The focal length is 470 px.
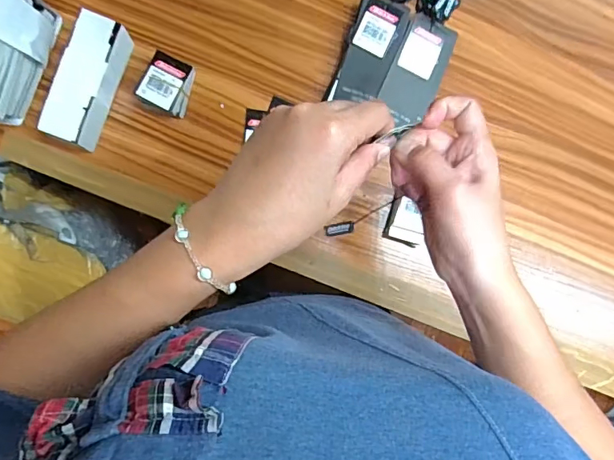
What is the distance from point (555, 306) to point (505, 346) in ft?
0.867

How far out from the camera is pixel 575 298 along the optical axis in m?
0.515

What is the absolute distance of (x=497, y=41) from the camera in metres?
0.532

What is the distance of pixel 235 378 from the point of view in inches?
8.00

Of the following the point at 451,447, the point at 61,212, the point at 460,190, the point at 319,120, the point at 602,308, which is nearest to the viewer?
the point at 451,447

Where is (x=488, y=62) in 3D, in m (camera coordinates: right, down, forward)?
(0.205, -0.186, 0.527)

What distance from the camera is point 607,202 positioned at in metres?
0.532

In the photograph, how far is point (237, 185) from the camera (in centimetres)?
26.2

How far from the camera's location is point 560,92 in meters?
0.534

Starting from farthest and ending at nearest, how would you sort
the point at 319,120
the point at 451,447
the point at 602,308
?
1. the point at 602,308
2. the point at 319,120
3. the point at 451,447

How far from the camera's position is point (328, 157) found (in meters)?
0.251

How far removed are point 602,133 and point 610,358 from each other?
0.268 m

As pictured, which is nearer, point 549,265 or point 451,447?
point 451,447

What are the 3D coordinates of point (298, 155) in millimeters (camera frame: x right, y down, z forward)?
(-4, -38, 251)

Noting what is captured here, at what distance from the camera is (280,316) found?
0.382 m

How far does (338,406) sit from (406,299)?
0.315m

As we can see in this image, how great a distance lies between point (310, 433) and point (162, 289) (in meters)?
0.117

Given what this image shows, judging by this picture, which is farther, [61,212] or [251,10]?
[61,212]

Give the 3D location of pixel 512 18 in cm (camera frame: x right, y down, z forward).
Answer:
(23.6, -24.0, 53.9)

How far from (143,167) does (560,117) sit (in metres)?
0.469

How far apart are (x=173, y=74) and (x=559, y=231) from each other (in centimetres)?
45.2

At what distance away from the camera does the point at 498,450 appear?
0.637ft

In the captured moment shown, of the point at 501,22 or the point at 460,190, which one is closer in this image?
the point at 460,190
